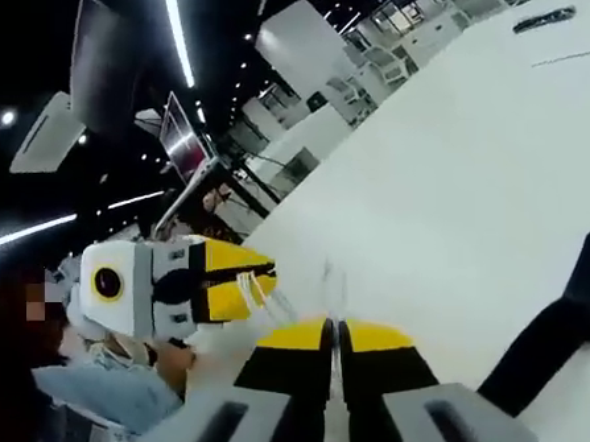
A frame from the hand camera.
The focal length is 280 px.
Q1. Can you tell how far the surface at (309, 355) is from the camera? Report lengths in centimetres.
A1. 9.0cm

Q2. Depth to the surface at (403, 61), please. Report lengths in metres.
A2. 2.708m

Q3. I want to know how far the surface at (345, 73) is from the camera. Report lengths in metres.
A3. 4.240m

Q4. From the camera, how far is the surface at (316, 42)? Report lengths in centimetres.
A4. 412.3cm

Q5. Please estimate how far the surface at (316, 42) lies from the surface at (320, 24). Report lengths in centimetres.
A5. 42.0cm

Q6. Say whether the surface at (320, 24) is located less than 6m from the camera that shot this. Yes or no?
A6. yes

